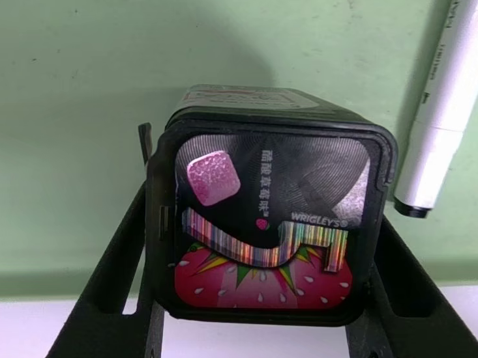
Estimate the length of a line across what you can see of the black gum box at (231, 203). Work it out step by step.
True size: about 5.0 cm
Edge pixels: (146, 198), (382, 212)
Size in pixels = sqrt((382 - 146)^2 + (212 - 198)^2) = 236 px
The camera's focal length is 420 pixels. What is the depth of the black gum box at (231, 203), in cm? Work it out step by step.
Distance = focal length * true size / size in pixels = 420 * 5.0 / 236 = 8.9 cm
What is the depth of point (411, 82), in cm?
16.0
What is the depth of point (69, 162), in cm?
16.9
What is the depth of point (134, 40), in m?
0.152
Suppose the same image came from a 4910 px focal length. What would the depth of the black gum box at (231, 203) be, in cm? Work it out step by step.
Distance = focal length * true size / size in pixels = 4910 * 5.0 / 236 = 104.0 cm
